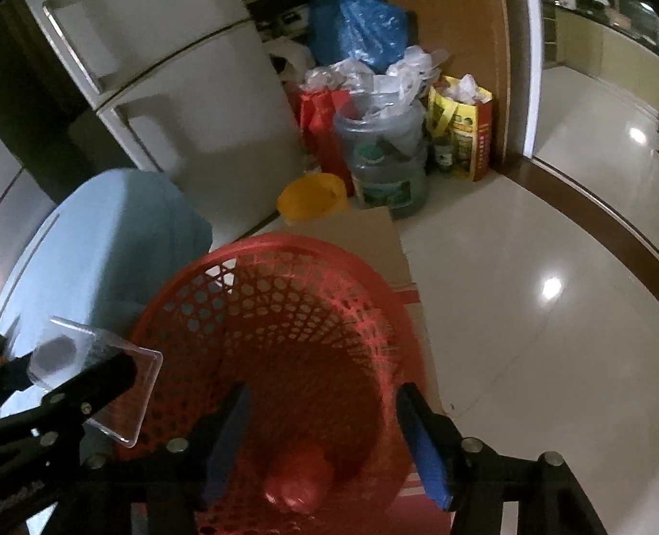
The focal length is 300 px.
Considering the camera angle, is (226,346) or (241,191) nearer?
(226,346)

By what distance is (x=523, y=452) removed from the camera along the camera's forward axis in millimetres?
468

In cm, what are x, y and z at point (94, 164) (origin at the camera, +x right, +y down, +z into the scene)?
(-109.0, -53.8, 102.0)

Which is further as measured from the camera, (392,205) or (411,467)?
(392,205)

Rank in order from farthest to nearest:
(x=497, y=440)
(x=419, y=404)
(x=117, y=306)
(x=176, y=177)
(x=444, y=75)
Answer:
(x=444, y=75) > (x=176, y=177) > (x=497, y=440) > (x=117, y=306) > (x=419, y=404)

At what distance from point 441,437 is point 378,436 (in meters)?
0.191

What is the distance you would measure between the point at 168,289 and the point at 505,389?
71.1cm

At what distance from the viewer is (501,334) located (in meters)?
0.659

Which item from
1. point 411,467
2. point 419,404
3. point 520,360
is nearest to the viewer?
point 419,404

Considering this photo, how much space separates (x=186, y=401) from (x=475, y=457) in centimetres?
26.6

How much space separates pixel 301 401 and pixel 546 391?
63.9cm

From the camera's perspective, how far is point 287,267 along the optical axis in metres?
0.240

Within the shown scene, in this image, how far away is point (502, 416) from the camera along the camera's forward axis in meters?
0.540

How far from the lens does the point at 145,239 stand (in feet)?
0.833

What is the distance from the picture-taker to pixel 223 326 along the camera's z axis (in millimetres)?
275

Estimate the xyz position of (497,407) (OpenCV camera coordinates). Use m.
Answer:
(0.399, 0.313, 0.556)

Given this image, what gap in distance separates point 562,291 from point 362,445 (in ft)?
2.591

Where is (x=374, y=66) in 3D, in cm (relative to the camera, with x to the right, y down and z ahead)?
(16.8, -74.5, 90.1)

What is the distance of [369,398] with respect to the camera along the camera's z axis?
0.866 ft

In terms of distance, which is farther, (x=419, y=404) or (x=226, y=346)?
(x=226, y=346)

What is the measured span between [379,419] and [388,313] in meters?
0.137

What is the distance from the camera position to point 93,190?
1.268 ft

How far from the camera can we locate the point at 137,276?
23.1cm
